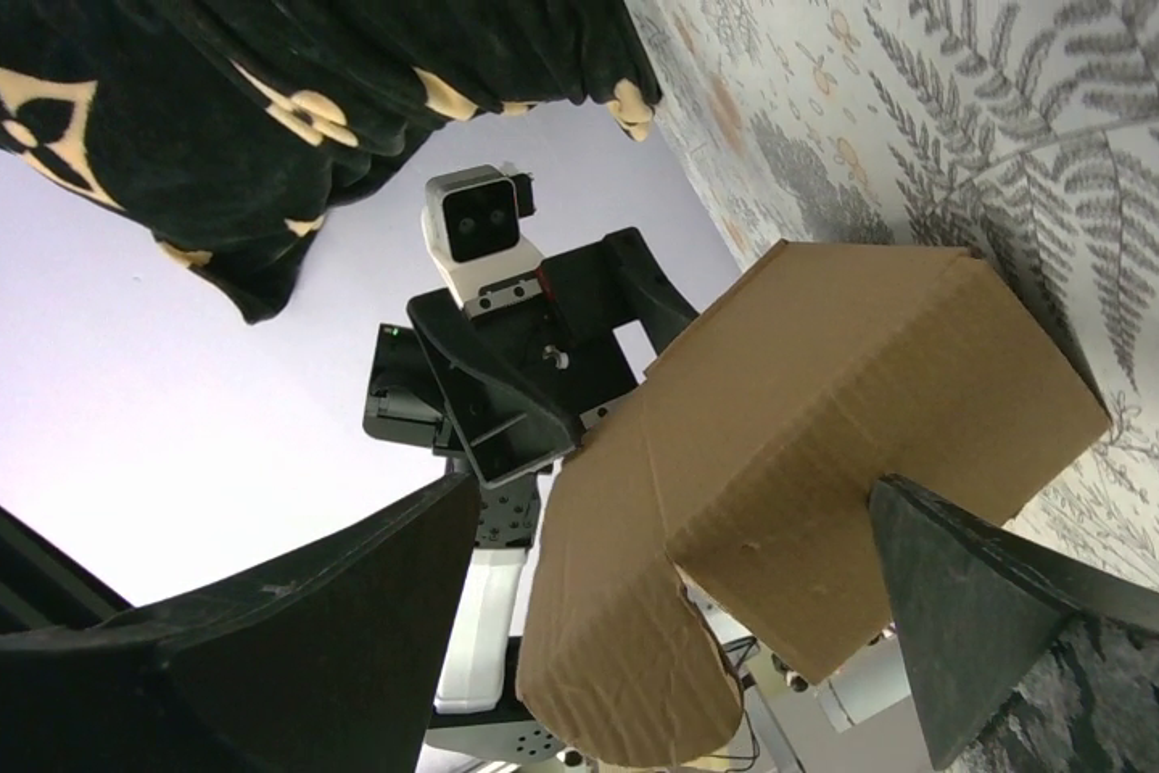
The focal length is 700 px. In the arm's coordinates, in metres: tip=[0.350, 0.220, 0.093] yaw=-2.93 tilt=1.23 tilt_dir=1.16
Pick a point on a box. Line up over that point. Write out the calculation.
Box: at (868, 366)
Going straight down, the gripper lands at: (848, 377)
Offset right in the picture ≈ 0.000 m
Offset up in the picture ≈ 0.000 m
Picture right, in the arm's axes = (cos(yaw), sin(yaw)) = (cos(-2.93), sin(-2.93)) = (-0.978, -0.210)
Picture up, in the arm's axes = (-sin(yaw), cos(yaw)) = (0.210, -0.978)
Move = offset right × picture right + offset up × picture up = 0.000 × (-0.978, -0.210) + 0.000 × (0.210, -0.978) = (0.000, 0.000) m
New position = tip + move = (0.350, 0.220) + (0.000, 0.000) = (0.350, 0.220) m
Distance to move = √(0.000² + 0.000²) = 0.000 m
Already lined up (within 0.02 m)? 0.000 < 0.02, so yes
